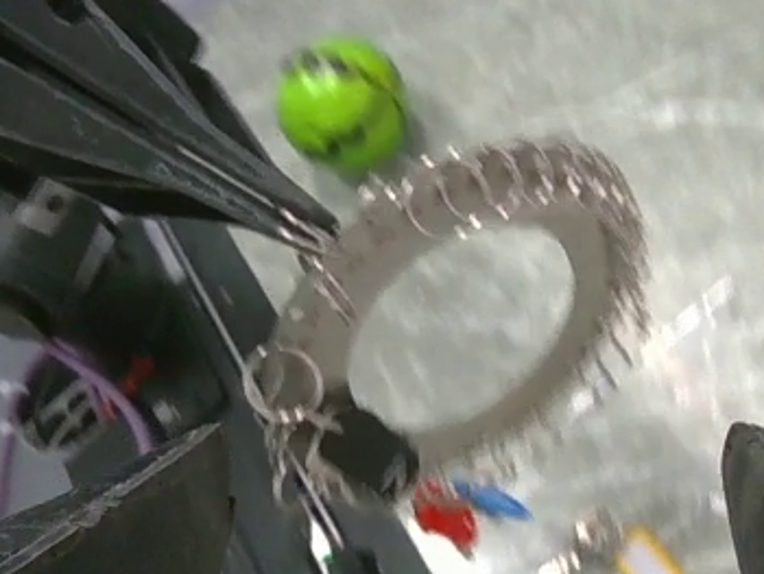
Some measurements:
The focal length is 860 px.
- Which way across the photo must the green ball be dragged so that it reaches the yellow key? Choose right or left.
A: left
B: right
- B: right
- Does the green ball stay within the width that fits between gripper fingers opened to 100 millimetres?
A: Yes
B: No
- A: Yes
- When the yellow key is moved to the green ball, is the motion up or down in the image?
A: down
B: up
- B: up
